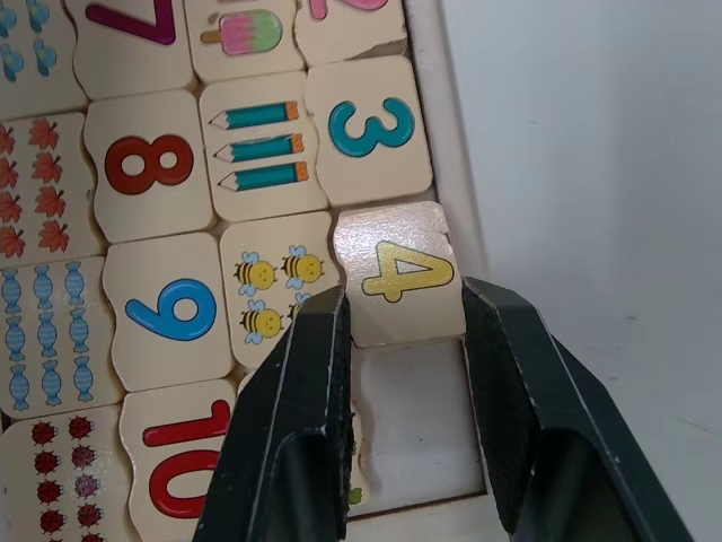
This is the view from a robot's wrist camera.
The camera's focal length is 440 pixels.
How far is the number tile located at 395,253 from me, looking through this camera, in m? 0.099m.
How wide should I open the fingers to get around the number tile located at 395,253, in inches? 1.0in.
